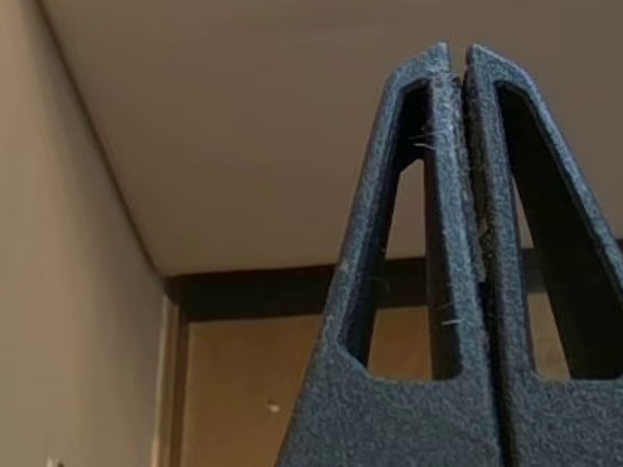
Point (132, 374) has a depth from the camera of 107 cm.
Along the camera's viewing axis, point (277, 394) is 126 cm out.
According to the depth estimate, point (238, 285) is 135 cm from the camera.
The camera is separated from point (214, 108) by 93 cm.
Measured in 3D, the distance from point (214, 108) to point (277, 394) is 46 cm.
